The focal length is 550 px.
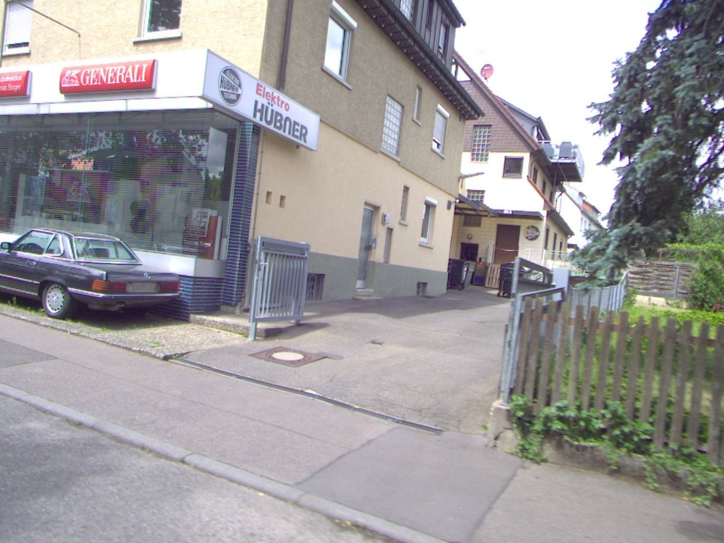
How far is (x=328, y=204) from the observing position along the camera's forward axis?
12.7 metres

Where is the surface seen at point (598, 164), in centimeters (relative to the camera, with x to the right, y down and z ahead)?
(308, -133, 722)

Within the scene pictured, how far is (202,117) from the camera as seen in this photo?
9.95 m

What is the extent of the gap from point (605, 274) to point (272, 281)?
4.74 metres

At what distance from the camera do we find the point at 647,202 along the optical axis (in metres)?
6.77

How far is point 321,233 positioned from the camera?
12494 millimetres

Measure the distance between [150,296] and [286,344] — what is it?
2319 millimetres

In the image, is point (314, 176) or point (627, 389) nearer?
point (627, 389)

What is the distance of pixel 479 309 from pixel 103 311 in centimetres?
1137

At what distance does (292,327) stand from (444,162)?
11623mm

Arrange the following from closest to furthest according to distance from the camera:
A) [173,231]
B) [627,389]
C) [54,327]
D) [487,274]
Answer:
[627,389]
[54,327]
[173,231]
[487,274]

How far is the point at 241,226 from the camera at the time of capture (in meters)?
10.0

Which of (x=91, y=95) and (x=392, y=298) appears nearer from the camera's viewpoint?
(x=91, y=95)

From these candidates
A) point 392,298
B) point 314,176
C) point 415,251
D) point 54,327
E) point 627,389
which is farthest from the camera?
point 415,251

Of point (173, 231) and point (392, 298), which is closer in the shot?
point (173, 231)

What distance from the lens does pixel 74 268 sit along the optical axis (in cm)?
816

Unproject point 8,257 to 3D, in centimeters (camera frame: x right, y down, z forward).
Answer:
(-567, -21, 880)

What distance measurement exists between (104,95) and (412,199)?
9822 millimetres

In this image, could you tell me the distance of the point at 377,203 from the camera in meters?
14.9

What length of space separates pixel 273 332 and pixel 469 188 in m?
24.3

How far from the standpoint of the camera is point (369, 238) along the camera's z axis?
15184 millimetres

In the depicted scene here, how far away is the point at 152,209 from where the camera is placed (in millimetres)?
10721

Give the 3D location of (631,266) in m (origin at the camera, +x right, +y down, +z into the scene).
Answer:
(3.24, -0.06, 6.71)
